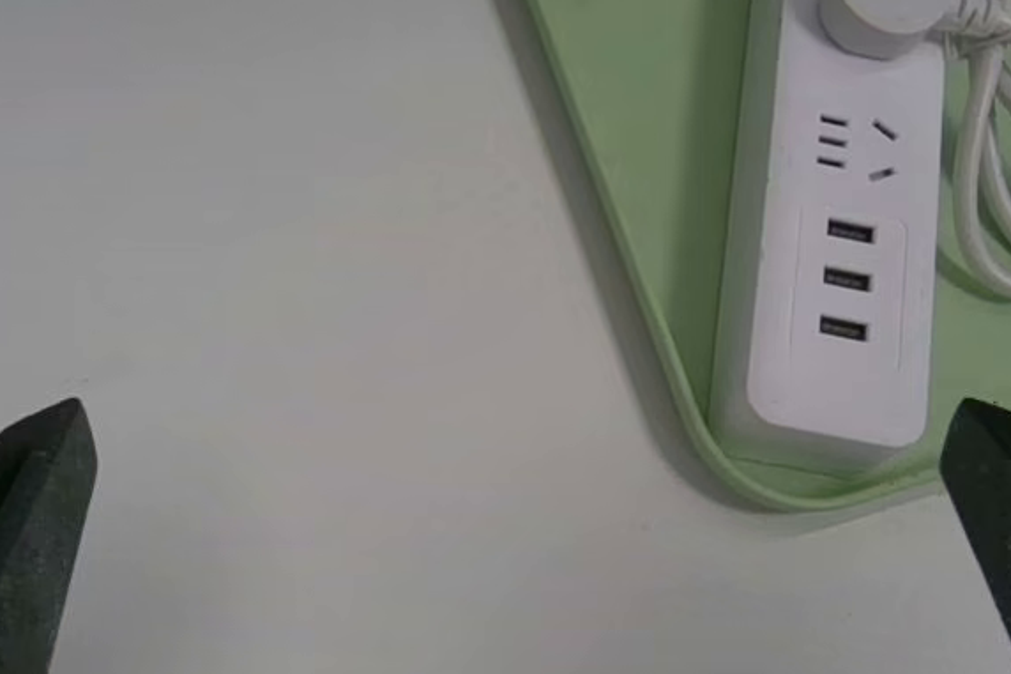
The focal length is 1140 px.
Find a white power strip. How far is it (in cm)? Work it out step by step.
Pixel: (831, 229)
Endpoints: (738, 146), (937, 158)
Apparent size = √((937 - 738)² + (158 - 146)²) = 199 px
Actual size ≈ 5.3 cm
Distance = focal length · actual size / apparent size = 1140 · 5.3 / 199 = 30.4 cm
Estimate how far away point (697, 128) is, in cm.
34.2
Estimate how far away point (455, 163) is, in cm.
33.6
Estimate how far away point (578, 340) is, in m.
0.325
